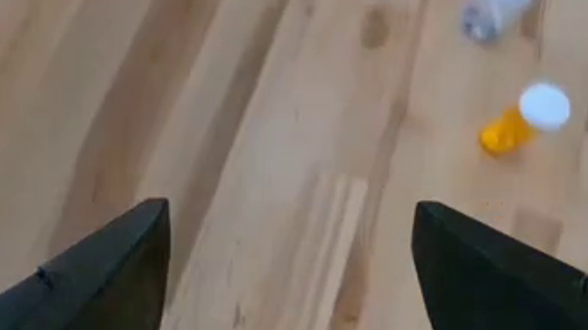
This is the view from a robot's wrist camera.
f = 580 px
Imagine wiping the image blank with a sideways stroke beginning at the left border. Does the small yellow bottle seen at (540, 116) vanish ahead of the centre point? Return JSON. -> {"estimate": "no"}
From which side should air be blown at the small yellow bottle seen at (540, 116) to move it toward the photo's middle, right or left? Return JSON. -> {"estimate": "right"}
